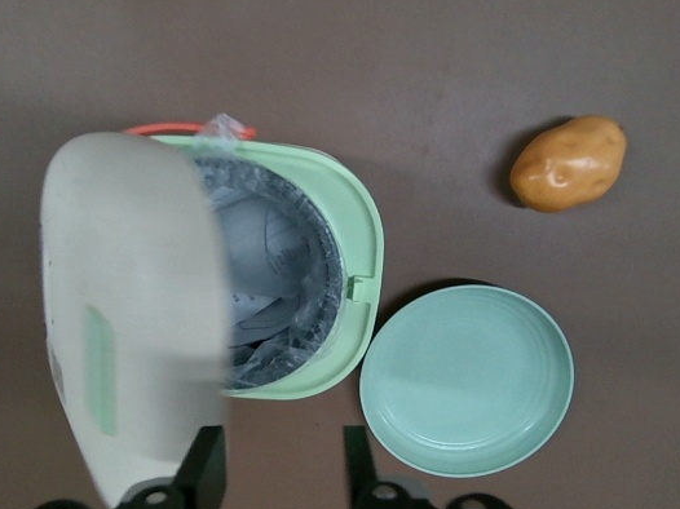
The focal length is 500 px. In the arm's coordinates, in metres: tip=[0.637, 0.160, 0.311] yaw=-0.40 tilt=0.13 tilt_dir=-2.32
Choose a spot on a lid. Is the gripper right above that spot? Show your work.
Lid: at (132, 331)
Where the gripper would land: (312, 301)
Gap right in the picture ≈ -0.060 m
Gap up in the picture ≈ 0.023 m (measured in the arm's xy plane; from this camera angle, the point appears below the landing spot)
Picture right, in the arm's axes = (cos(yaw), sin(yaw)) = (cos(-0.40), sin(-0.40)) = (0.921, -0.389)
Picture up, in the arm's axes = (-sin(yaw), cos(yaw)) = (0.389, 0.921)
Move = gap right × picture right + gap up × picture up = -0.060 × (0.921, -0.389) + 0.023 × (0.389, 0.921) = (-0.046, 0.045) m
Goal = tip + move = (0.637, 0.160) + (-0.046, 0.045) = (0.591, 0.205) m
Length of the move = √((-0.046)² + 0.045²) = 0.064 m
Lined up (within 0.02 m)? 0.064 ≥ 0.02, so no
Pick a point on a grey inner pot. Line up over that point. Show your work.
Grey inner pot: at (274, 279)
Where the gripper would land: (312, 301)
Gap right in the picture ≈ -0.022 m
Gap up in the picture ≈ 0.011 m
Picture right, in the arm's axes = (cos(yaw), sin(yaw)) = (cos(-0.40), sin(-0.40)) = (0.921, -0.389)
Picture up, in the arm's axes = (-sin(yaw), cos(yaw)) = (0.389, 0.921)
Move = gap right × picture right + gap up × picture up = -0.022 × (0.921, -0.389) + 0.011 × (0.389, 0.921) = (-0.016, 0.019) m
Goal = tip + move = (0.637, 0.160) + (-0.016, 0.019) = (0.621, 0.179) m
Length of the move = √((-0.016)² + 0.019²) = 0.025 m
Already lined up (within 0.02 m)? 0.025 ≥ 0.02, so no
